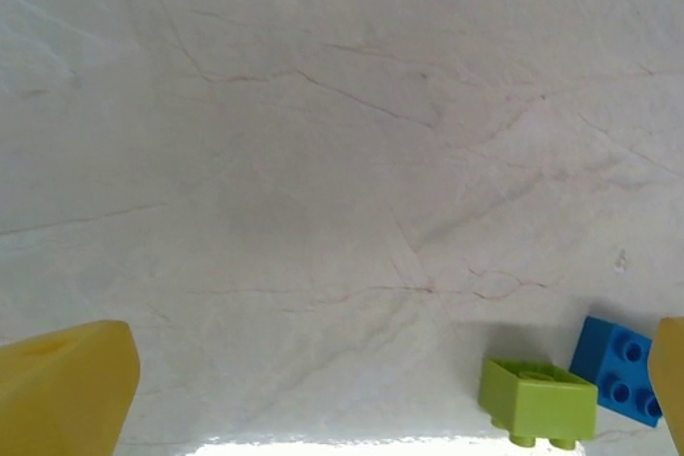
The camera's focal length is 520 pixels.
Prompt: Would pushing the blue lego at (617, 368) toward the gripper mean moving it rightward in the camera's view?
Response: no

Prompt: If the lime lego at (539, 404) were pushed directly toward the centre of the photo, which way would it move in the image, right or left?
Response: left

